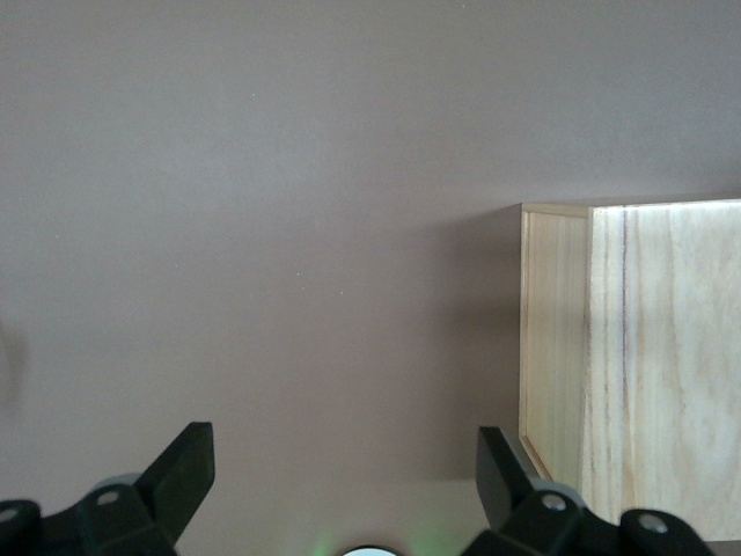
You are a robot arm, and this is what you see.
how much do we shift the wrist sideways to center the fingers on the box near (630, 372)
I need it in millimetres.
Right by 251 millimetres

Estimate how much forward motion is left before the fingertips draw even with the box near (630, 372). I need it in millimetres.
252 millimetres

